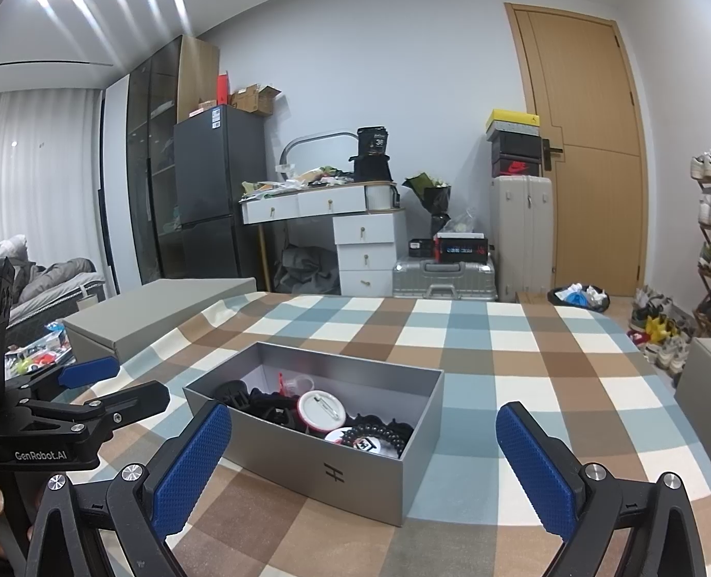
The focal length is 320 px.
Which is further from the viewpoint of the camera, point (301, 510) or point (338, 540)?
point (301, 510)

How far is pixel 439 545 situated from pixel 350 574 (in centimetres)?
5.5

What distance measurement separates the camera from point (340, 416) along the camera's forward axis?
0.812ft

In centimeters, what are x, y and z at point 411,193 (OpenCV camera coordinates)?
(35.3, -61.5, 195.6)

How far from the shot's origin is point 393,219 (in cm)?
163.1

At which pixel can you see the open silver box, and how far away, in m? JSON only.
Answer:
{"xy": [357, 475], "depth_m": 0.153}

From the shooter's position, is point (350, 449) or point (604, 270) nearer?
point (350, 449)

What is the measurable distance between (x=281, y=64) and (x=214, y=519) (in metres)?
2.712

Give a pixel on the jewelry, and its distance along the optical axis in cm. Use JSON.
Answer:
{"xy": [372, 431], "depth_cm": 22.8}

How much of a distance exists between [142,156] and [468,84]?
259.9 centimetres

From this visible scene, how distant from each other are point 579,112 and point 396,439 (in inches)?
90.75

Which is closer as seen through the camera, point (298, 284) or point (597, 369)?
point (597, 369)

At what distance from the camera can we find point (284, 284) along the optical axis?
2.046 meters

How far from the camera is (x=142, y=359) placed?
389 millimetres

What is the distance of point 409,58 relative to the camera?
1.727m

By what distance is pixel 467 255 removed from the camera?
52.78 inches

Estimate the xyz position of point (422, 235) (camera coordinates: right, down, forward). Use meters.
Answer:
(0.430, -0.348, 2.016)

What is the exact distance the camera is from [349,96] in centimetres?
193.2

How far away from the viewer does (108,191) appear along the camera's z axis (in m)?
2.309
